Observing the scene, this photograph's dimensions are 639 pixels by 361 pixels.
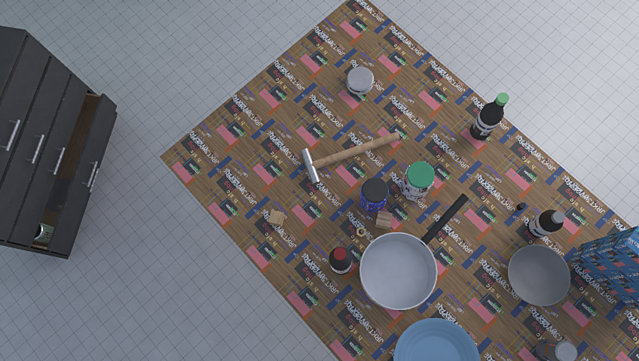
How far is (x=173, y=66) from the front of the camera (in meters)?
2.423

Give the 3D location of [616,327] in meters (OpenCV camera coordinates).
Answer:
(0.794, 0.394, 1.302)

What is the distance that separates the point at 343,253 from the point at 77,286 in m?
1.518

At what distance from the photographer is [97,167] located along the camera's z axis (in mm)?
2260

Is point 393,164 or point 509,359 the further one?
point 393,164

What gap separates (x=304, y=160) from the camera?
1.460 meters

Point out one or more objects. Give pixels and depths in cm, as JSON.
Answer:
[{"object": "cube", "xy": [383, 219], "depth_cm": 137.5}, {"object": "jar", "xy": [374, 194], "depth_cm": 131.3}, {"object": "can", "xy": [359, 80], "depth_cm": 150.6}, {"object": "bottle", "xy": [545, 223], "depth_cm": 127.7}]

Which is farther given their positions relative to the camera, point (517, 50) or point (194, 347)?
point (517, 50)

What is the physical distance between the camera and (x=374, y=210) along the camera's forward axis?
4.562 feet

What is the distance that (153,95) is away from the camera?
238.4cm

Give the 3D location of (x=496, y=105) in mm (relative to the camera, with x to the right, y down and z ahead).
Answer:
(465, -197, 1276)

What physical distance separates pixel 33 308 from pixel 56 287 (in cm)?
12.6

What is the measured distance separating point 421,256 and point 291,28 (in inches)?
59.52

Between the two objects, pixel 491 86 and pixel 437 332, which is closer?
pixel 437 332

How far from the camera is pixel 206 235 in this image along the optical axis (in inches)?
85.65

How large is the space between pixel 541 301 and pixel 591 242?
8.10 inches

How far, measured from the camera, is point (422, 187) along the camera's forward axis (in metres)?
1.294

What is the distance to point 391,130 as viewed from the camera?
4.896 ft
